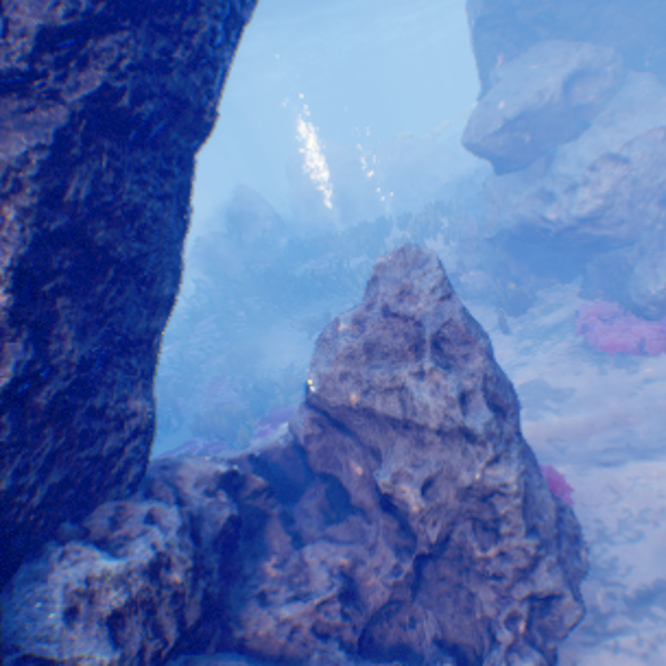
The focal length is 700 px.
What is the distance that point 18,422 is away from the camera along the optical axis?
15.6 ft

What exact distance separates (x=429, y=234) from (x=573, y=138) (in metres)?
6.64

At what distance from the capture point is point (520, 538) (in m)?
6.18

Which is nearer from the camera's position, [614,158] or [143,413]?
[143,413]

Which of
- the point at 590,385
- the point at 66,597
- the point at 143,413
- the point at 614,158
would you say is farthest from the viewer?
the point at 614,158

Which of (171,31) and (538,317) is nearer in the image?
(171,31)

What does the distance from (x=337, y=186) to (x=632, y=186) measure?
25.1 metres

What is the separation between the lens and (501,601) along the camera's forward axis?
6309 mm

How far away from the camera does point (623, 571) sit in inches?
294

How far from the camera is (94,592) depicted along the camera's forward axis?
4564 millimetres

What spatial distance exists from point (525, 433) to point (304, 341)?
9.15 m

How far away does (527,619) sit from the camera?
6319 mm

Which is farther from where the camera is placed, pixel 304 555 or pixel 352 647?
pixel 304 555

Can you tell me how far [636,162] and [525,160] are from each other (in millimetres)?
2665

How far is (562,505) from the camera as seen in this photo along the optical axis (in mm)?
6911

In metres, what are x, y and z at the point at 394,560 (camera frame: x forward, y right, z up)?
(6.48, 0.60, -2.12)

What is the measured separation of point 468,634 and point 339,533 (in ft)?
5.03

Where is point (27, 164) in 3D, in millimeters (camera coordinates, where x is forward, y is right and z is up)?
(4705, -1909, 1068)

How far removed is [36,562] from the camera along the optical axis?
4.76 m

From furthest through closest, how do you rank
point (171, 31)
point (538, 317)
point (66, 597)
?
point (538, 317) > point (171, 31) > point (66, 597)

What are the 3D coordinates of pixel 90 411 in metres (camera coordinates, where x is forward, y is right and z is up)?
(5.27, -1.71, -0.57)

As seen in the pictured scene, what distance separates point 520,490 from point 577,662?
187 cm

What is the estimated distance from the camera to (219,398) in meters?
15.2
